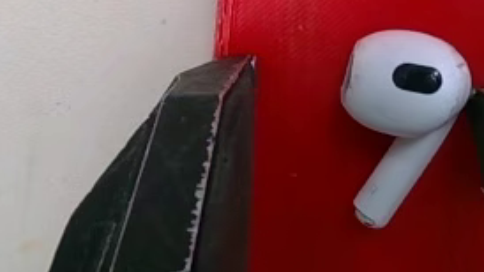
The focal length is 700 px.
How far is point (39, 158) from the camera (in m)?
0.11
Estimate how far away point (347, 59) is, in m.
0.10
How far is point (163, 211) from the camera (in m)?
0.06
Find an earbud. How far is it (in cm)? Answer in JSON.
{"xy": [405, 87], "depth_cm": 9.4}
